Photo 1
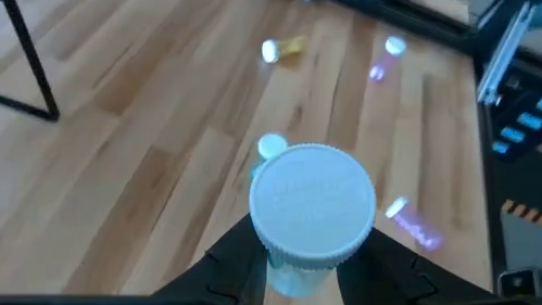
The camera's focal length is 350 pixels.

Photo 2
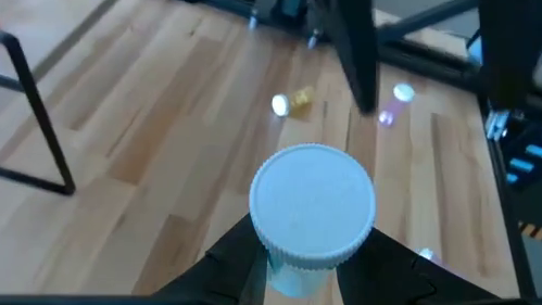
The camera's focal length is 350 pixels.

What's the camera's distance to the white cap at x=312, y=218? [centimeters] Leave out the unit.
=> 7.3
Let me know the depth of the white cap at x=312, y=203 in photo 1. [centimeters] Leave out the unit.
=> 7.5
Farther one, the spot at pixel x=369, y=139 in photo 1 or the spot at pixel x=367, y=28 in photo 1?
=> spot at pixel x=367, y=28 in photo 1
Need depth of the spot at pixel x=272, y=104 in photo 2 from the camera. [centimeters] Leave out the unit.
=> 49.7
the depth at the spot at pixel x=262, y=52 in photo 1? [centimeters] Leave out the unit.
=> 49.5
